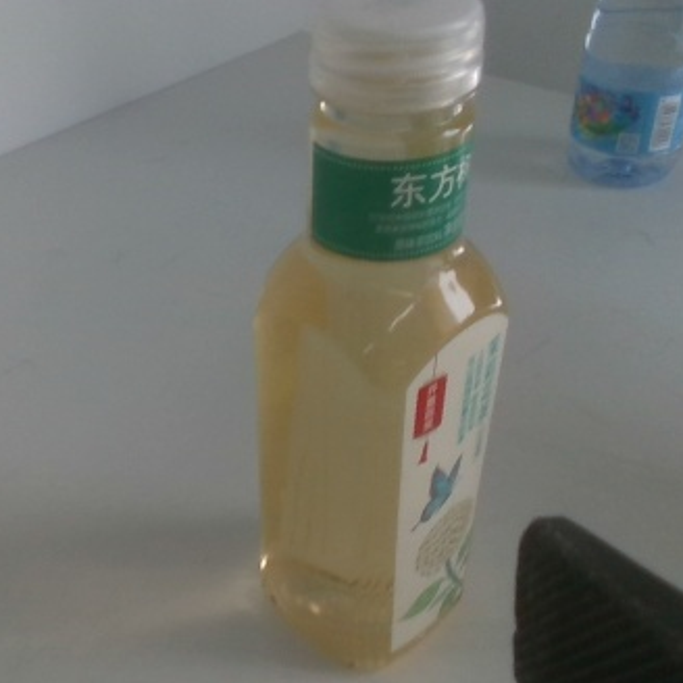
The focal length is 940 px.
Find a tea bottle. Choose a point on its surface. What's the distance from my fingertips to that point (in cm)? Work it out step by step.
Where the fingertips would meet: pixel (247, 587), depth ≈ 11.9 cm
Tea bottle: pixel (380, 359), depth ≈ 23.2 cm
Ahead = object depth − fingertip depth = 23.2 − 11.9 = 11.3 cm
Right of the fingertips ≈ 3.6 cm
Down from the fingertips ≈ -2.9 cm
Straight-line distance = √(ahead² + right² + down²) = √(11.3² + 3.6² + (-2.9)²) = 12.2 cm
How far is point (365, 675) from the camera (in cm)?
30.8
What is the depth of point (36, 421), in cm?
42.0
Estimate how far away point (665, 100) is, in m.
0.527
